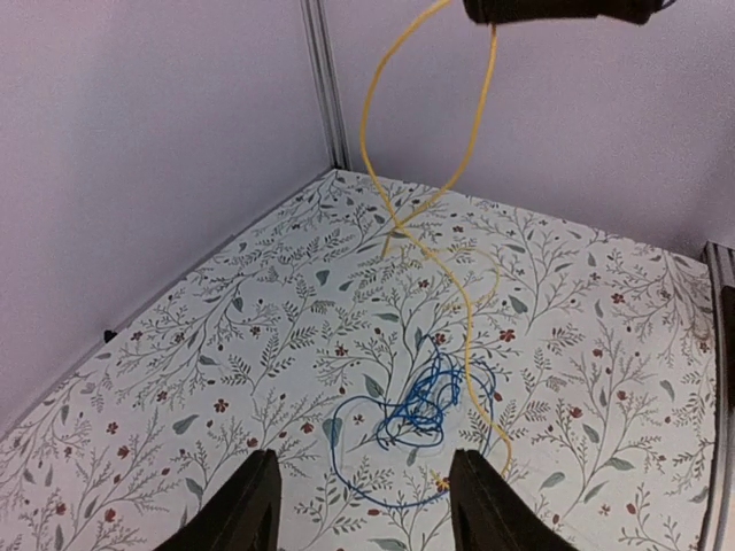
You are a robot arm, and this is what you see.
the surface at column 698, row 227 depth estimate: 464mm.
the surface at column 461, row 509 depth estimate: 84mm.
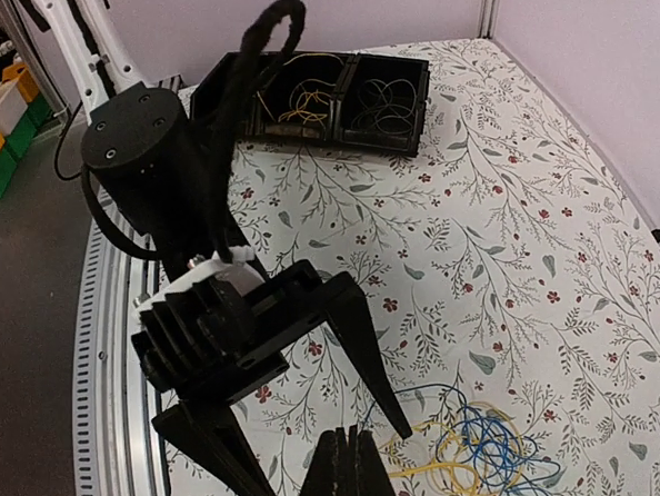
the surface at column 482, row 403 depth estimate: 344mm.
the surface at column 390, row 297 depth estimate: 419mm.
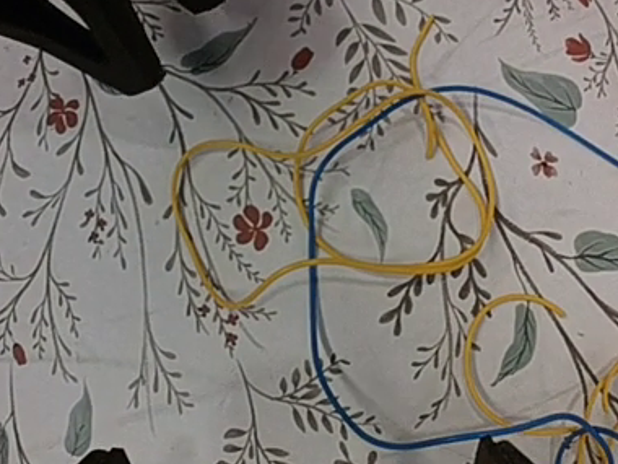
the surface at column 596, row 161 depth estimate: 178mm.
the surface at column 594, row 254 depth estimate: 173mm.
